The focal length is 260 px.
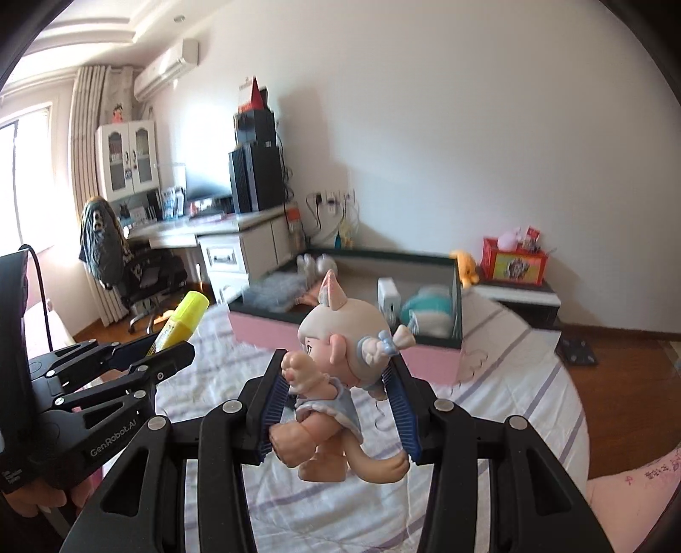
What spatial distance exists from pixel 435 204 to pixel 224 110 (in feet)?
5.091

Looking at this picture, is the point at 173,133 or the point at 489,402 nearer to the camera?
the point at 489,402

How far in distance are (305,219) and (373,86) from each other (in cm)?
88.7

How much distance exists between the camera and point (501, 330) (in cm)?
29.9

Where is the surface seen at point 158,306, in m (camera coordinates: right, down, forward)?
(-1.366, 0.118, 1.692)

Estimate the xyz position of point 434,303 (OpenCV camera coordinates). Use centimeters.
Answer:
(11.5, 1.3, 29.1)

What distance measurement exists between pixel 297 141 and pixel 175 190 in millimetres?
1223

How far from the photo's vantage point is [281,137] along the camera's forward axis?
1.368 m

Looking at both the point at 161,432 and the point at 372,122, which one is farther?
the point at 372,122

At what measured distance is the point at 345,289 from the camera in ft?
1.438

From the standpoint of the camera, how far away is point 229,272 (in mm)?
1228

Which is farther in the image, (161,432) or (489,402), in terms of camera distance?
(489,402)

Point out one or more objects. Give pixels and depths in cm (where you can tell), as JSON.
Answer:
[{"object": "thin black cable", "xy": [43, 295]}, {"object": "doll", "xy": [336, 379], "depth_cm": 8.7}]

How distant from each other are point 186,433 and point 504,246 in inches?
53.16

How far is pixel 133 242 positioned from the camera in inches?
58.55

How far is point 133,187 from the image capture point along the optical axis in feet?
5.407

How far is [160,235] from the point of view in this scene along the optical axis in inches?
51.70

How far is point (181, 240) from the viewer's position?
1.253 meters
